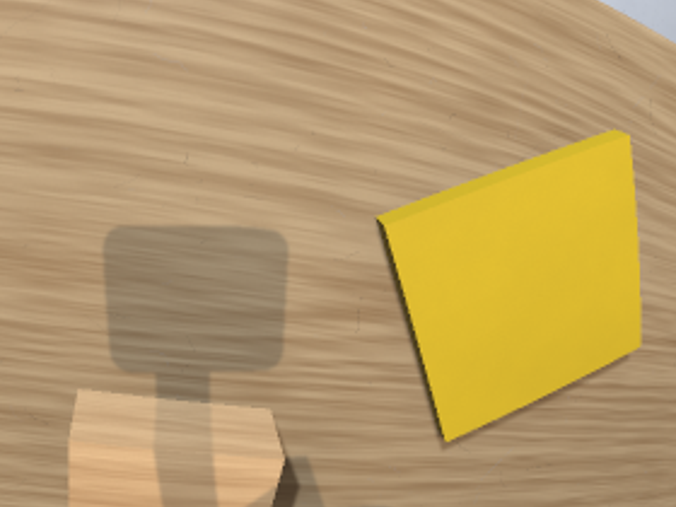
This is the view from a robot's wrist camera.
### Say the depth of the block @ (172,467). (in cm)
15.8 cm

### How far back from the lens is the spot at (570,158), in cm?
17.4 cm

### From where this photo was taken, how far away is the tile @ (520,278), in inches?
7.3 in

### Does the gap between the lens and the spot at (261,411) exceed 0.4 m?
No

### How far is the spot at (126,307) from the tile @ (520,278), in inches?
4.7 in

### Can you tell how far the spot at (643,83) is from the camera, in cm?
18.0 cm

